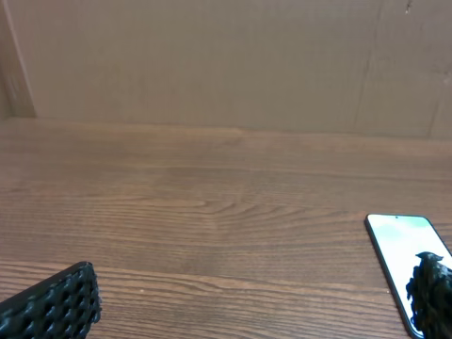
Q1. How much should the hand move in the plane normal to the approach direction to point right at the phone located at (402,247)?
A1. 16.7 centimeters to the right and 14.3 centimeters down

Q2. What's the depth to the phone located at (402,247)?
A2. about 32.3 centimeters

